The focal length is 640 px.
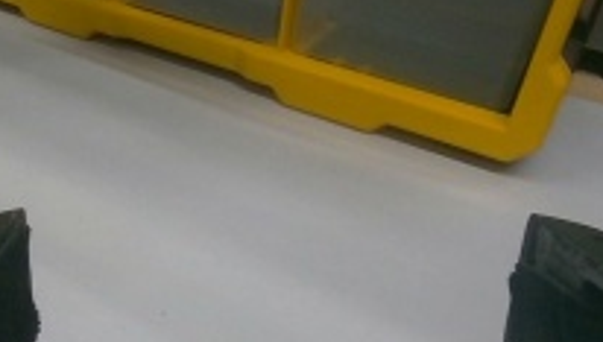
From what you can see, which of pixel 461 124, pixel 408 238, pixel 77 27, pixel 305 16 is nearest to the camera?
pixel 408 238

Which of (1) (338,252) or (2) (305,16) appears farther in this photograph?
(2) (305,16)

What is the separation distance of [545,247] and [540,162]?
256 mm

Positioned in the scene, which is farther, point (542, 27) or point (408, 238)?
point (542, 27)

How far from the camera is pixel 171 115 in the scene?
32.3 centimetres

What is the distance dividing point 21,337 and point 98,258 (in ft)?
0.48

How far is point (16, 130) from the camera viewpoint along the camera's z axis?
0.29m

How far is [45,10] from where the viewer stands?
15.45 inches

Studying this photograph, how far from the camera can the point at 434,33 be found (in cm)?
31.1

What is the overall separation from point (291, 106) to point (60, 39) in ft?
0.52

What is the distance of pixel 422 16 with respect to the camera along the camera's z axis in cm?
31.0

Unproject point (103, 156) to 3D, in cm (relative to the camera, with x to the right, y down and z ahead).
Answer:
(-9.1, -0.7, 28.4)

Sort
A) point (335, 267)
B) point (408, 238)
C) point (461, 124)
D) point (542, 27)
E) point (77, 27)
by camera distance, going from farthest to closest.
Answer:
point (77, 27)
point (461, 124)
point (542, 27)
point (408, 238)
point (335, 267)

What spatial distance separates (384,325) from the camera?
22.1 cm

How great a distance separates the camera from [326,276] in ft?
0.78

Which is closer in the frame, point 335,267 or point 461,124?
point 335,267

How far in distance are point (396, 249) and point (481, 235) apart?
0.04 meters

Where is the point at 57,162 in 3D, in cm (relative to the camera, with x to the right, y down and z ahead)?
(-11.0, -0.4, 27.4)

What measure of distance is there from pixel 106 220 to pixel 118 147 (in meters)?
0.06

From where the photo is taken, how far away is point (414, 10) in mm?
310

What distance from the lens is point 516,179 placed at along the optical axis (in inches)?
12.45

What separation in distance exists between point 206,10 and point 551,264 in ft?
0.98

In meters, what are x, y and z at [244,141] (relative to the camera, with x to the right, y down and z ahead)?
(-0.029, -0.014, 0.312)
